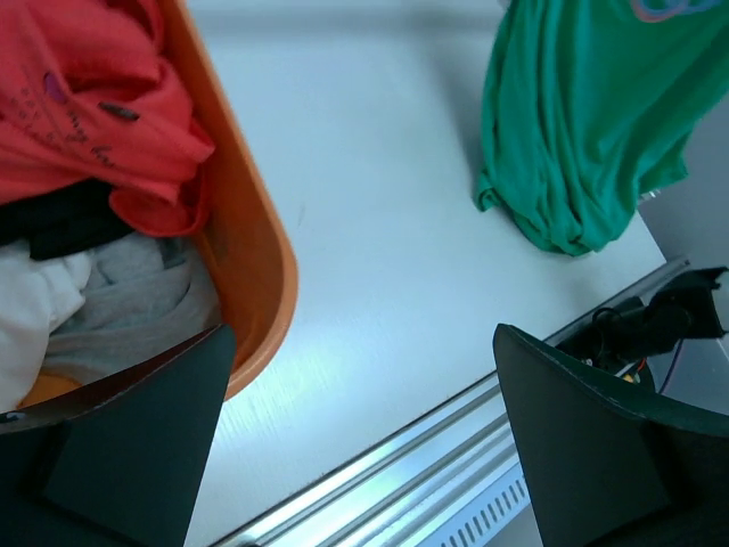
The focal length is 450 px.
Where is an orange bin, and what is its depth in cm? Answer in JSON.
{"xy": [244, 245], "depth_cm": 28.2}
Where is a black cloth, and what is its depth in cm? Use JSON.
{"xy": [66, 221], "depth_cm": 24.1}
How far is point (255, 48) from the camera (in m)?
0.498
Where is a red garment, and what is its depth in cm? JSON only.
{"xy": [95, 105], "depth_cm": 20.6}
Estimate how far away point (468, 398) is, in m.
0.467
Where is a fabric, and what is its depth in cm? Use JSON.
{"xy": [598, 90], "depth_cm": 54.1}
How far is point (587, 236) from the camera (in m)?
0.574
